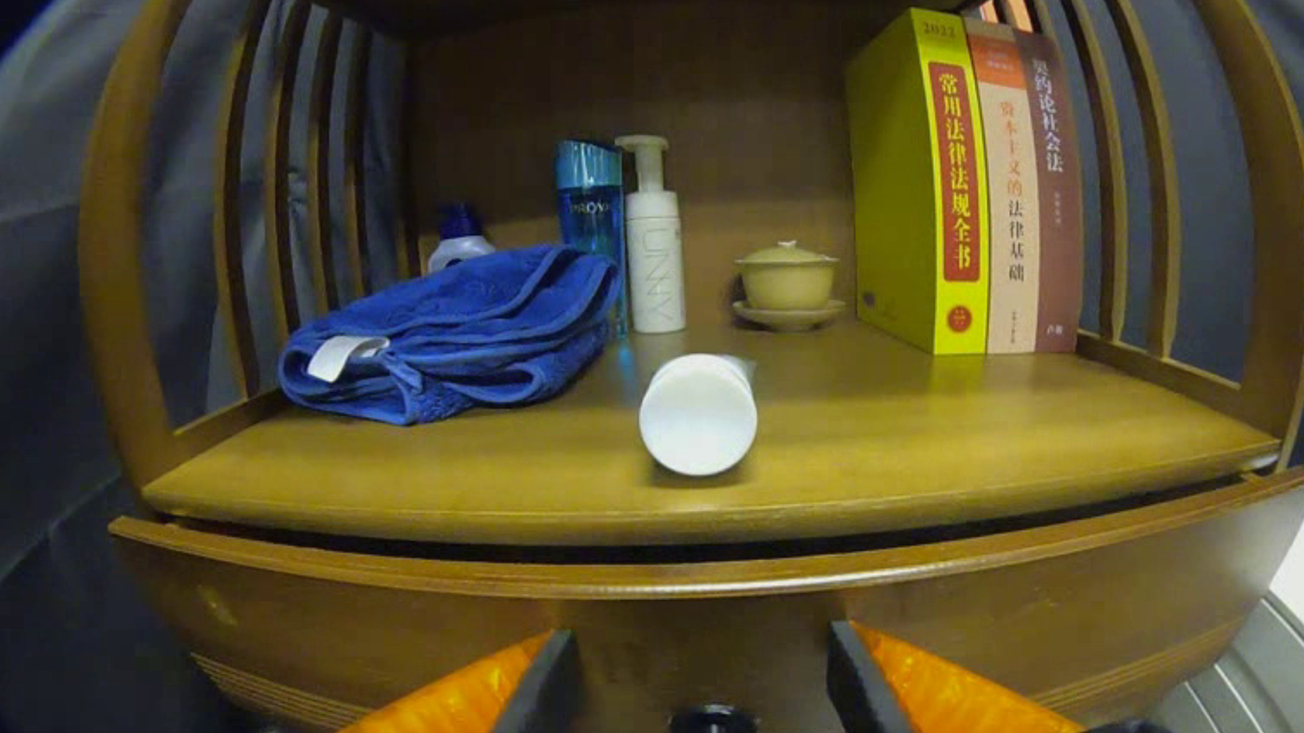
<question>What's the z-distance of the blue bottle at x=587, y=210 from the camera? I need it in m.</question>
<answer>0.416 m or so.</answer>
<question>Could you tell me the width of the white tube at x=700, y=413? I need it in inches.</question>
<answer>Around 1.5 in, I'd say.</answer>
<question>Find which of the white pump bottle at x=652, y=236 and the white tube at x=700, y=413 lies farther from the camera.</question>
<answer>The white pump bottle, I'd say.</answer>
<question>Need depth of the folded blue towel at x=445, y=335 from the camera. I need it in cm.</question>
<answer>The folded blue towel at x=445, y=335 sits about 26.4 cm away.</answer>
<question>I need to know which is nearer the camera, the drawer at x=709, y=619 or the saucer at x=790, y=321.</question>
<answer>The drawer is nearer the lens.</answer>
